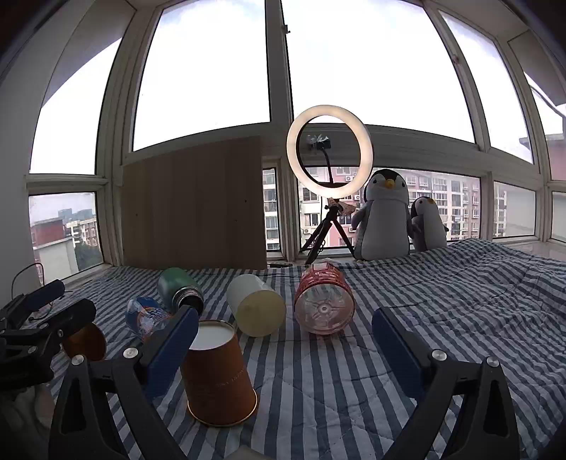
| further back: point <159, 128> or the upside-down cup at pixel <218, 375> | point <159, 128> |
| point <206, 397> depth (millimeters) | 139 |
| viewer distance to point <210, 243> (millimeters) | 645 |
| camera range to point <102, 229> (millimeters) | 685 |
